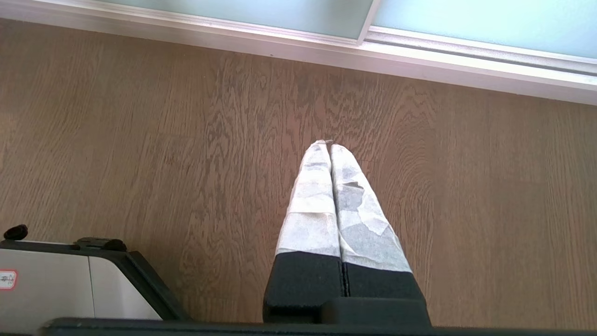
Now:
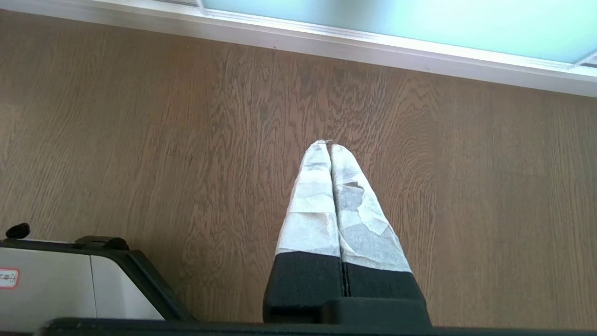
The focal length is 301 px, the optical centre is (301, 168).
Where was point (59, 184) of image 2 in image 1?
[55, 193]
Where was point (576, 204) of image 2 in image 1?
[573, 211]
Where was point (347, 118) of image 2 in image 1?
[344, 126]
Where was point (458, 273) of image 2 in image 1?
[455, 281]
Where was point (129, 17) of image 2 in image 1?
[126, 25]
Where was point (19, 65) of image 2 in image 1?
[15, 74]
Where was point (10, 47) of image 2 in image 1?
[6, 56]
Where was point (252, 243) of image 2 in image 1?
[249, 252]
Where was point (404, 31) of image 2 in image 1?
[401, 40]
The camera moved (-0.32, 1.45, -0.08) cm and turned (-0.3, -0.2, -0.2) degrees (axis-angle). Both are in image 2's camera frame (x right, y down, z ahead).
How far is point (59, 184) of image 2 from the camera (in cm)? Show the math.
Same point in image 1: (55, 193)
Lens distortion: small
Corrected for the turn = (55, 193) rotated by (0.3, 0.2, 0.2) degrees = (57, 190)
Parallax in y = 190 - 184 = 6 px, too small to triangulate
Depth by eye ≈ 60.9 cm
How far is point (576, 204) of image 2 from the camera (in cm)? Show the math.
Same point in image 1: (573, 211)
Lens distortion: small
Corrected for the turn = (573, 211) rotated by (0.3, 0.2, 0.2) degrees = (575, 210)
Parallax in y = 210 - 204 = 6 px, too small to triangulate
Depth by eye ≈ 65.1 cm
